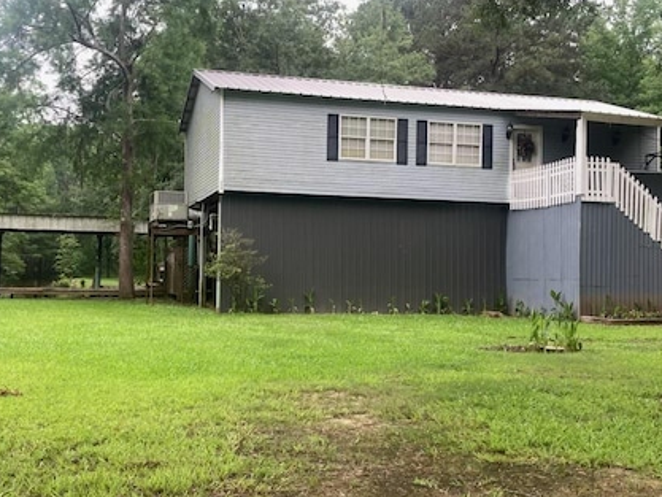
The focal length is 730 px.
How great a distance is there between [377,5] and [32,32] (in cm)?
2030

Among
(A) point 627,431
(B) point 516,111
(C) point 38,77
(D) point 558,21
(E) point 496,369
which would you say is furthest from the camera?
(C) point 38,77

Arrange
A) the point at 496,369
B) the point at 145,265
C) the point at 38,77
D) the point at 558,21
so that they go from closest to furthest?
1. the point at 496,369
2. the point at 558,21
3. the point at 38,77
4. the point at 145,265

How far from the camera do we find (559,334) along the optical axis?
10349 mm

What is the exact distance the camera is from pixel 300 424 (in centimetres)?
466

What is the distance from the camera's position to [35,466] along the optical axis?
3636mm

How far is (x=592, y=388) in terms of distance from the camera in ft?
20.1

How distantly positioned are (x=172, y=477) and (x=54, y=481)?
1.77 ft

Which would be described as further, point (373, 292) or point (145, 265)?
point (145, 265)

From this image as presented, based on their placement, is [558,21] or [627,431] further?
[558,21]

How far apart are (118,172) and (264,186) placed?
871 centimetres

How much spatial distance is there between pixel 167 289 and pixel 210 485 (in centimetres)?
2048

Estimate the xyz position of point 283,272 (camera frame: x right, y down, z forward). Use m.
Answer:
(-1.04, 0.52, 15.91)

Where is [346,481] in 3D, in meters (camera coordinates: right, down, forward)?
(0.07, 1.13, 3.55)

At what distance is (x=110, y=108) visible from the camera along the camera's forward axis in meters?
21.6

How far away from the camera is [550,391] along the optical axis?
5.94 meters

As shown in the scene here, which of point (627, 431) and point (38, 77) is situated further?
point (38, 77)

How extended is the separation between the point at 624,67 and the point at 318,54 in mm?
14763

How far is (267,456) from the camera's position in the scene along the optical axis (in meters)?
3.91

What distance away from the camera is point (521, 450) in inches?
163

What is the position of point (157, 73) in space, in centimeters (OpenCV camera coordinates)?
(-502, -506, 2105)

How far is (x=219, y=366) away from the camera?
23.2 feet

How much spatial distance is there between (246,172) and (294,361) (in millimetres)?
8668
